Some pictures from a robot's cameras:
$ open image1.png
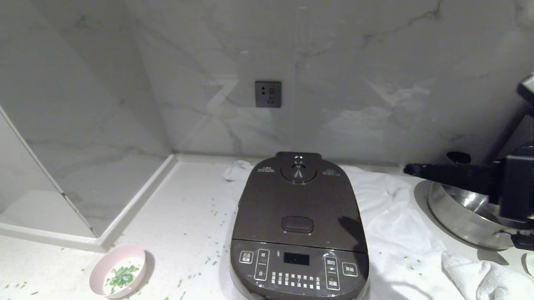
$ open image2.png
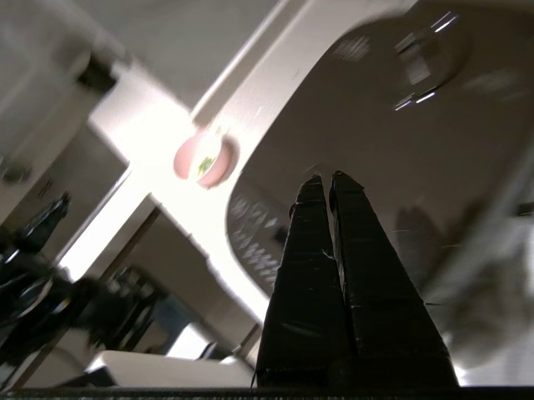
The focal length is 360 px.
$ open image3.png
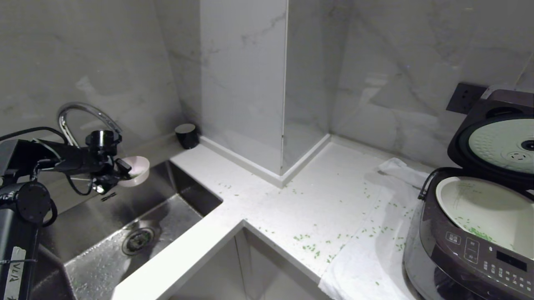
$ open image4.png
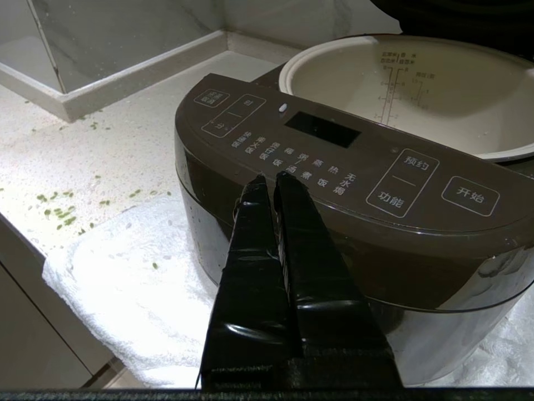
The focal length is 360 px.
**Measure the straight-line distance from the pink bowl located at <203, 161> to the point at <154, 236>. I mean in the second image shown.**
257 mm

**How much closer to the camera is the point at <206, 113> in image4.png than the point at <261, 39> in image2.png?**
558 mm

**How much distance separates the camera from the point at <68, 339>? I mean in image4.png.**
838 mm

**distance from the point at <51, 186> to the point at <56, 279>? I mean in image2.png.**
743 mm

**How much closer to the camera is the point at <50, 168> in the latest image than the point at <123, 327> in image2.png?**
130 mm

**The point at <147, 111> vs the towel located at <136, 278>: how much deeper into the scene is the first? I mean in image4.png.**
259 mm

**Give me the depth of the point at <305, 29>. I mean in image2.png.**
780 mm

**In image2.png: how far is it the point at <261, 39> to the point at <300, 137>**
508 mm

